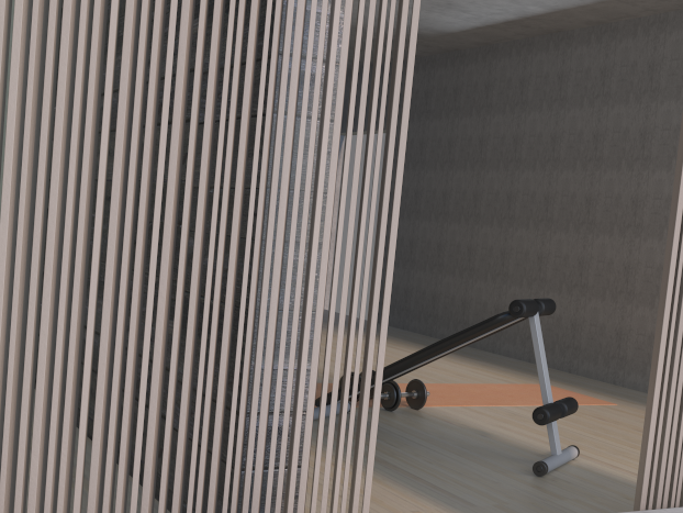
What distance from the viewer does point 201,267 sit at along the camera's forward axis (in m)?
2.12

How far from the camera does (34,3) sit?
1890 millimetres

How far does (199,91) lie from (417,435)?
3.05 m

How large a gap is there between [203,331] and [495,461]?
2584 millimetres

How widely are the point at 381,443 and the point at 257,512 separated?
2.38 metres

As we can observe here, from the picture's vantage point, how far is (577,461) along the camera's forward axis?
14.8ft

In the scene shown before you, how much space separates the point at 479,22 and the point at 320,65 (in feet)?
20.5

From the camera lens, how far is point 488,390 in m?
6.41

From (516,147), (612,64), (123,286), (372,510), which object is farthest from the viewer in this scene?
(516,147)

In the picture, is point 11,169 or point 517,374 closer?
point 11,169

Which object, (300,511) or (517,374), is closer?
(300,511)

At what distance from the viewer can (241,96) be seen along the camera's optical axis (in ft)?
9.48

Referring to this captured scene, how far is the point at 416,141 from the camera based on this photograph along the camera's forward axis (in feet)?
32.6

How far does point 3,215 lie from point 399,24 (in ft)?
3.27

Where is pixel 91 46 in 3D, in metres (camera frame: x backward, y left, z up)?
(-1.95, 0.49, 0.41)

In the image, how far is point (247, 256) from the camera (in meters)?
2.13

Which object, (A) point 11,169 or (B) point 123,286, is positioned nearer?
(A) point 11,169

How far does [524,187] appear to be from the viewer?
27.5 feet

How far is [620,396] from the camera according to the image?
6742 millimetres

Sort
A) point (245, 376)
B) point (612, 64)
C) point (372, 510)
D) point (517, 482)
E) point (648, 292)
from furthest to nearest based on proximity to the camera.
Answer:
point (612, 64)
point (648, 292)
point (517, 482)
point (372, 510)
point (245, 376)

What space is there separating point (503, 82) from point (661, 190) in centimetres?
222

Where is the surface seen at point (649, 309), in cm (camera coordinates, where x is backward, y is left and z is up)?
(-704, -225, -38)

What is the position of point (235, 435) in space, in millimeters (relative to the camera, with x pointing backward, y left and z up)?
(-2765, 302, -511)
